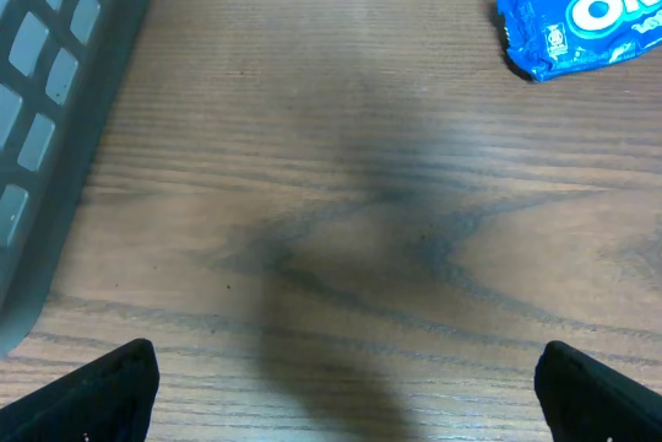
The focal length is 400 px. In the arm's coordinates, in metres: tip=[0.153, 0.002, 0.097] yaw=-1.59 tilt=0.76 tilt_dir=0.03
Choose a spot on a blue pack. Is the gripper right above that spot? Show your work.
Blue pack: pixel (570, 36)
Going straight down, the gripper lands at: (352, 354)
Offset right in the image ≈ 0.122 m
Offset up in the image ≈ 0.167 m
Image right, in the arm's axes = (cos(yaw), sin(yaw)) = (cos(-1.59), sin(-1.59)) = (-0.019, -1.000)
Image up, in the arm's axes = (-sin(yaw), cos(yaw)) = (1.000, -0.019)
Move = offset right * image right + offset up * image up = 0.122 * (-0.019, -1.000) + 0.167 * (1.000, -0.019) = (0.165, -0.125) m
Target = tip + move = (0.153, 0.002) + (0.165, -0.125) = (0.318, -0.123) m
Distance to move = sqrt(0.165^2 + (-0.125)^2) = 0.207 m
Lined up (within 0.02 m)? 0.207 >= 0.02, so no
